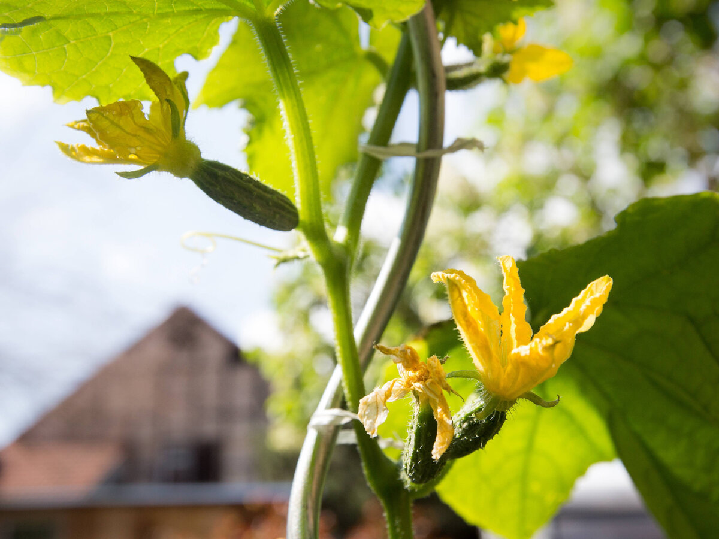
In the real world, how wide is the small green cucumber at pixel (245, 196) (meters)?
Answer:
My estimate is 0.012 meters.
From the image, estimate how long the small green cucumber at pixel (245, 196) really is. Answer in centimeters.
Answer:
around 3.7 centimeters
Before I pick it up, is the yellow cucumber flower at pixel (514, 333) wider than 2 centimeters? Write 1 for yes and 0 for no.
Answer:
1
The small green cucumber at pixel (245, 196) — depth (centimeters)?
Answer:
Roughly 28.6 centimeters from the viewpoint.
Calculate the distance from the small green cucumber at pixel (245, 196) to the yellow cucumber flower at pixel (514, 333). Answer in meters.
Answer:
0.096 meters or so.
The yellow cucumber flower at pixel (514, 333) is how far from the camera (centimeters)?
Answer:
About 25.8 centimeters from the camera.
